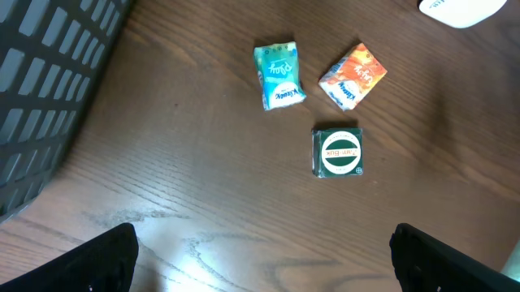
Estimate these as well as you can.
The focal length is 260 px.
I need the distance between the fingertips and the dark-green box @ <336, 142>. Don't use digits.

two hundred sixty-six millimetres

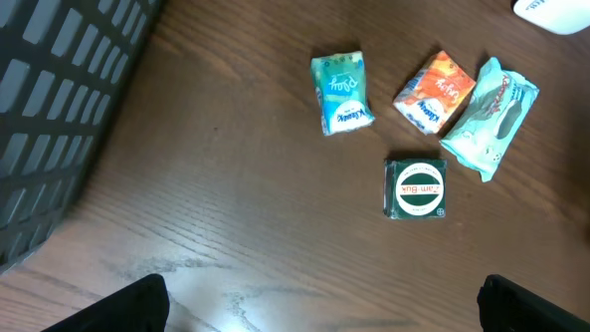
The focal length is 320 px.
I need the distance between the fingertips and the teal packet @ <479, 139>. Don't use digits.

three hundred seven millimetres

